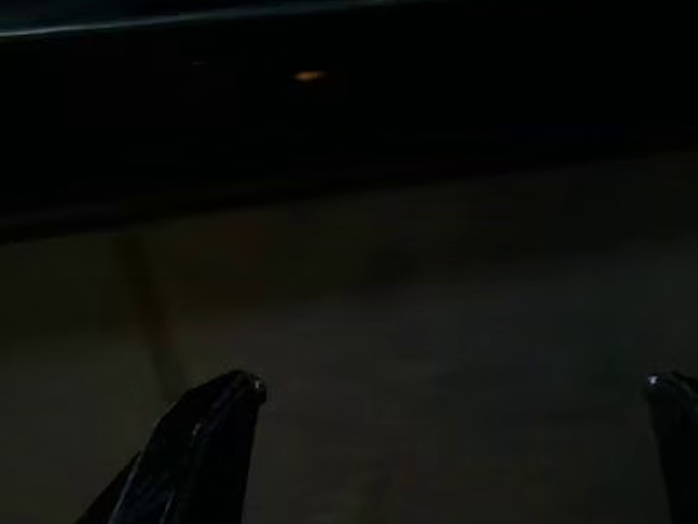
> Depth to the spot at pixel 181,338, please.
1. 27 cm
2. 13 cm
1. 27 cm
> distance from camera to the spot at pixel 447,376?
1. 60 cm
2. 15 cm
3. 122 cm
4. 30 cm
4. 30 cm
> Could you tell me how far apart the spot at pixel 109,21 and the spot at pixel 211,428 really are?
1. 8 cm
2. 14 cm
2. 14 cm
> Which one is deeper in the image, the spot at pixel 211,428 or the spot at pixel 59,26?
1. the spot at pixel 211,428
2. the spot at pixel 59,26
2. the spot at pixel 59,26
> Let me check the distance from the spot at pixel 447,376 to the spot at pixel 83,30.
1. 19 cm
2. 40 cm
1. 19 cm
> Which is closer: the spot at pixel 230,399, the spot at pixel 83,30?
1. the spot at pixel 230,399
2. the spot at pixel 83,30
1. the spot at pixel 230,399
